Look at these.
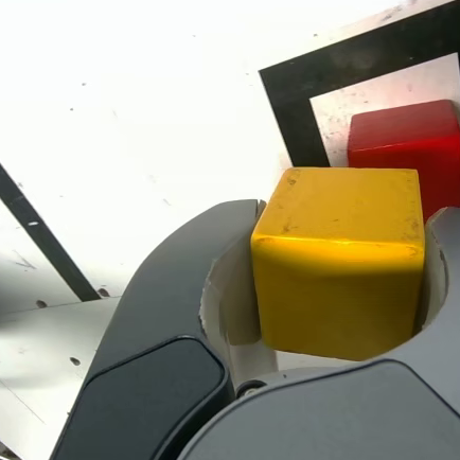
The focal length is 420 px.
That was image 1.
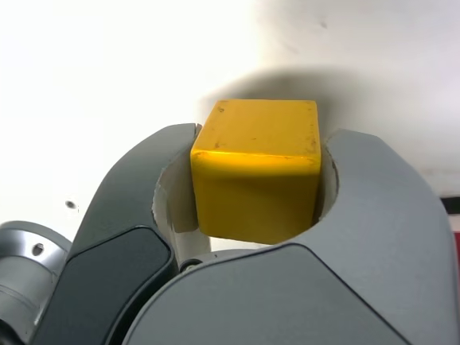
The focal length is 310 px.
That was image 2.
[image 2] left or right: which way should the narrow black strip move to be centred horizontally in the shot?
left
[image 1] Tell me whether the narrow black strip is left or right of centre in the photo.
left
